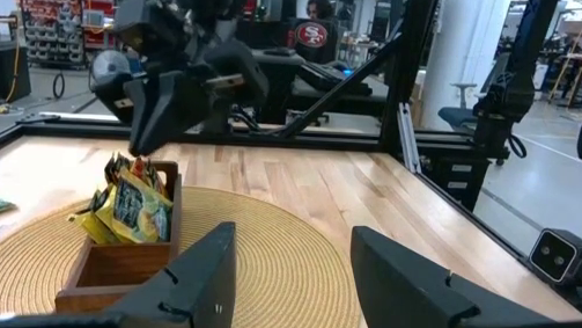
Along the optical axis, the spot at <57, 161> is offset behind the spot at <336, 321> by 7.9 in.
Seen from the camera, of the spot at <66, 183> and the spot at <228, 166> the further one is the spot at <228, 166>.
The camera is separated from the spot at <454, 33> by 127.1 in.
